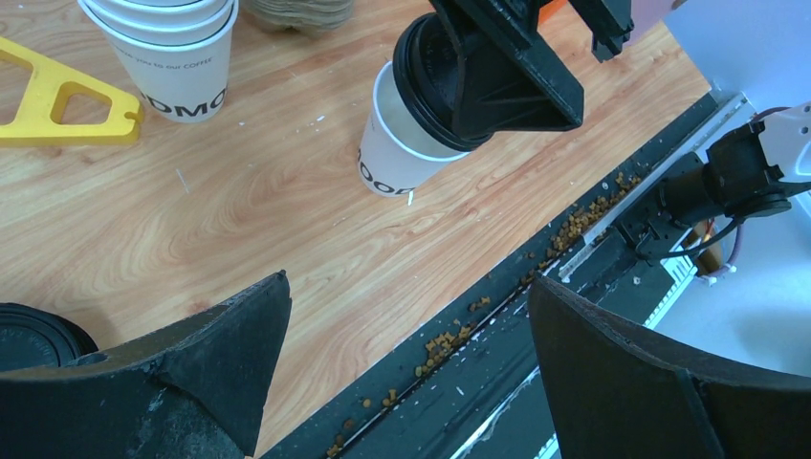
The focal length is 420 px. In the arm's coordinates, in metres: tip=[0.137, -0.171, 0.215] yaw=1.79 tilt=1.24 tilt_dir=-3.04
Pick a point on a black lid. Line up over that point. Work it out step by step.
Black lid: pixel (43, 339)
Where the gripper would land: (325, 332)
Gap right in the image ~ -0.168 m
Gap up in the image ~ -0.015 m
Image right, in the arm's axes = (cos(yaw), sin(yaw)) = (cos(1.79), sin(1.79)) = (-0.217, 0.976)
Image up, in the arm's axes = (-sin(yaw), cos(yaw)) = (-0.976, -0.217)
Move = gap right * image right + gap up * image up = -0.168 * (-0.217, 0.976) + (-0.015) * (-0.976, -0.217) = (0.051, -0.161) m
Goal = tip + move = (0.137, -0.171) + (0.051, -0.161) = (0.188, -0.332) m
Length of the move = sqrt(0.051**2 + (-0.161)**2) = 0.169 m
Lined up to begin with (within 0.02 m)? 0.169 >= 0.02, so no
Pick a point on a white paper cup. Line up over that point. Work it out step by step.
White paper cup: pixel (401, 158)
Where the gripper would land: (325, 332)
Gap right in the image ~ 0.032 m
Gap up in the image ~ 0.116 m
Image right, in the arm's axes = (cos(yaw), sin(yaw)) = (cos(1.79), sin(1.79)) = (-0.217, 0.976)
Image up, in the arm's axes = (-sin(yaw), cos(yaw)) = (-0.976, -0.217)
Move = gap right * image right + gap up * image up = 0.032 * (-0.217, 0.976) + 0.116 * (-0.976, -0.217) = (-0.120, 0.006) m
Goal = tip + move = (0.137, -0.171) + (-0.120, 0.006) = (0.017, -0.165) m
Length of the move = sqrt((-0.120)**2 + 0.006**2) = 0.120 m
Lined up to begin with (within 0.02 m)? 0.120 >= 0.02, so no
